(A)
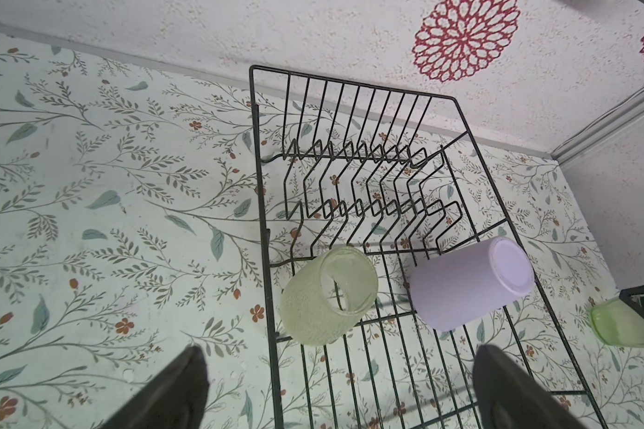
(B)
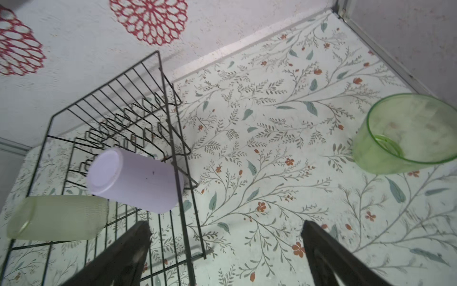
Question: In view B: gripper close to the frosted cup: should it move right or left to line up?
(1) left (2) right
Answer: 1

